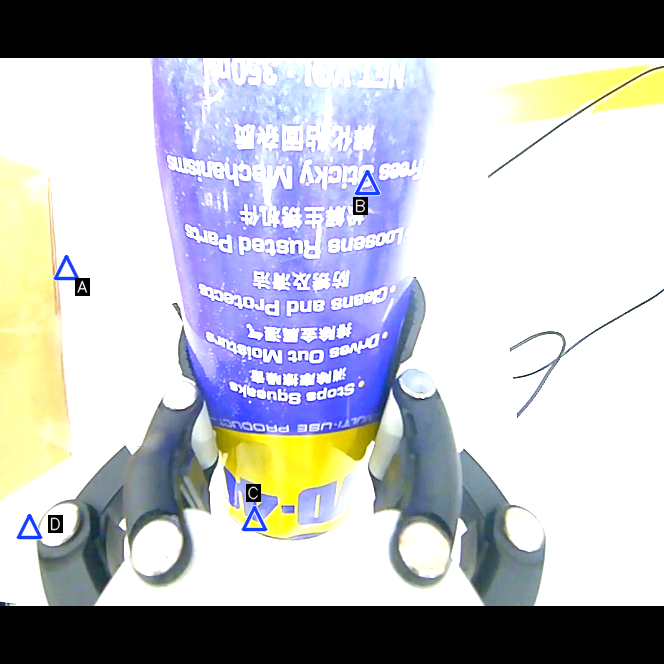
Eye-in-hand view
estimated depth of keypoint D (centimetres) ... 31.2
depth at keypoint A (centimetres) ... 27.8
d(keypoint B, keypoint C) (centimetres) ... 9.6
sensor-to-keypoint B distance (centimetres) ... 6.4
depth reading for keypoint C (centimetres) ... 10.8
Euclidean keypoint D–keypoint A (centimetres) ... 23.1
